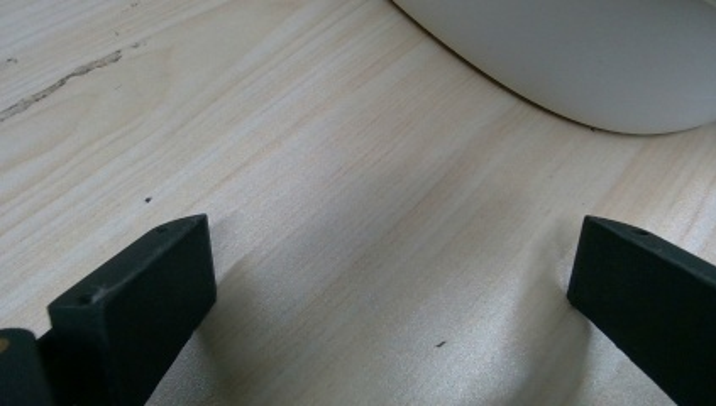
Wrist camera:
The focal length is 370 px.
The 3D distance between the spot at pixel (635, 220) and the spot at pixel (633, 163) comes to 21 mm.
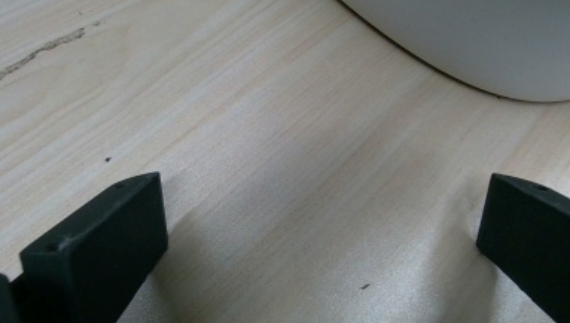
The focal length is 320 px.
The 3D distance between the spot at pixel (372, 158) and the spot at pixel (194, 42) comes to 88 mm.
